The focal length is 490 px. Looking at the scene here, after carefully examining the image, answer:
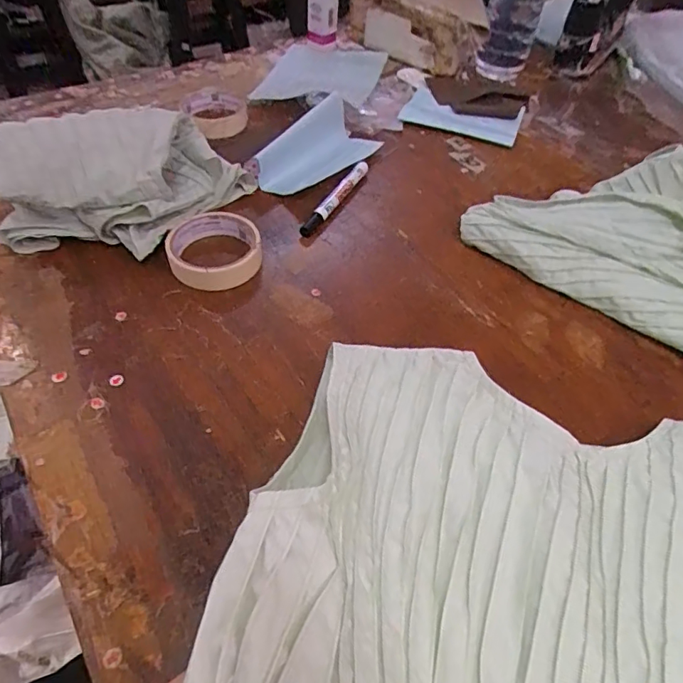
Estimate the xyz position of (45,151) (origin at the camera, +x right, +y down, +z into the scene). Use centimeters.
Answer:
(-27.4, -17.5, 45.7)

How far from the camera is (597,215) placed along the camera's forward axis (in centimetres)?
49.4

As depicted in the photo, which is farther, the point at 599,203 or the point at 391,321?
the point at 599,203

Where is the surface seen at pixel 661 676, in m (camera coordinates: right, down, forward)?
(0.184, 0.193, 0.284)

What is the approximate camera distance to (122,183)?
1.511ft

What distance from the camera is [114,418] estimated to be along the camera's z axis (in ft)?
1.241

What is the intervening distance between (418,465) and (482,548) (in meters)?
0.069

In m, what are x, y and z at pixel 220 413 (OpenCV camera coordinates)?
(-0.094, 0.056, 0.385)

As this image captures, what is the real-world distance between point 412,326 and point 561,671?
277 mm

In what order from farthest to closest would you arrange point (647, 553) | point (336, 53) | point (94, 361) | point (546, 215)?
1. point (336, 53)
2. point (546, 215)
3. point (94, 361)
4. point (647, 553)

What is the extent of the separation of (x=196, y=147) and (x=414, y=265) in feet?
0.927

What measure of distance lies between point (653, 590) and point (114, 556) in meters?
0.341

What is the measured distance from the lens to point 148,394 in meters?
0.395

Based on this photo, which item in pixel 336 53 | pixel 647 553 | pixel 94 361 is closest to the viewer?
pixel 647 553

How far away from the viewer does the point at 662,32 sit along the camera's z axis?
76.9cm

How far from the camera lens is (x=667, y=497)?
0.337m

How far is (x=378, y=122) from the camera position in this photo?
654 millimetres

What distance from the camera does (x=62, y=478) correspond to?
1.130ft

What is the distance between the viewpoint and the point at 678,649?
11.45 inches

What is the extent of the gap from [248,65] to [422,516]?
0.720 meters

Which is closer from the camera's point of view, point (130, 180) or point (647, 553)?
point (647, 553)

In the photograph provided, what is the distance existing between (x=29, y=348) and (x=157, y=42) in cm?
213.8

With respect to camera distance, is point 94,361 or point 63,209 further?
point 63,209
